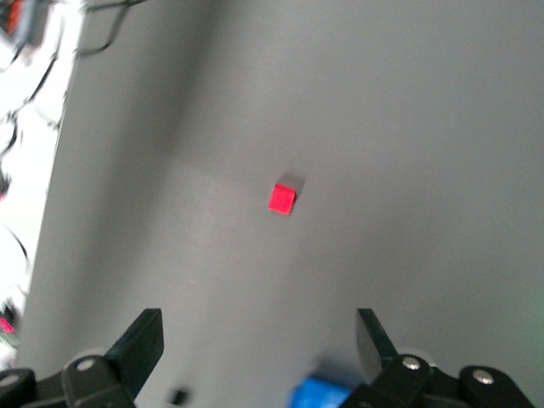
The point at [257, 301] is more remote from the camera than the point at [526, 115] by 133 millimetres.
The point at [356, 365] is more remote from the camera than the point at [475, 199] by 110 millimetres.
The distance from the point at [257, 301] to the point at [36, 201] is 454 millimetres.
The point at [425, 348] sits 632 millimetres from the camera.
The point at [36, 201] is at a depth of 608 millimetres.
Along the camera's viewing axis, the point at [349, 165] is 547 millimetres out.
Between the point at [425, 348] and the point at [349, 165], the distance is 391 millimetres.
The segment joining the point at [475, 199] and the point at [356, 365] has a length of 388 millimetres.
